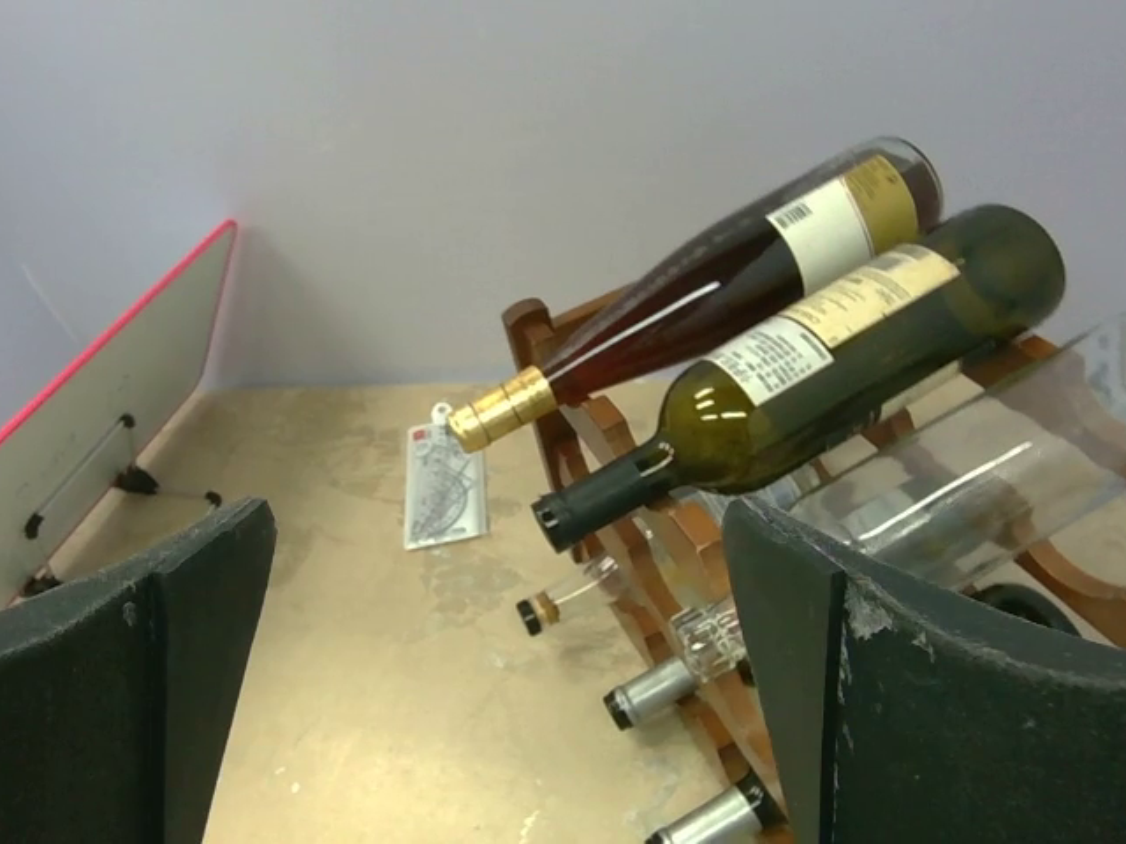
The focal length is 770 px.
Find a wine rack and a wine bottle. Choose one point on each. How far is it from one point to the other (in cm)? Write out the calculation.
Wine rack: at (679, 528), depth ≈ 36.0 cm
Wine bottle: at (861, 203), depth ≈ 43.6 cm
Gap across the image ≈ 21.5 cm
Depth gap = 43.6 - 36.0 = 7.6 cm
Distance = sqrt(gap across the image^2 + depth gap^2) = sqrt(21.5^2 + 7.6^2) = 22.8 cm
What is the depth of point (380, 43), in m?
0.63
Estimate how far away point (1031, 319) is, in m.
0.38
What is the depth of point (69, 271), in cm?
92.2
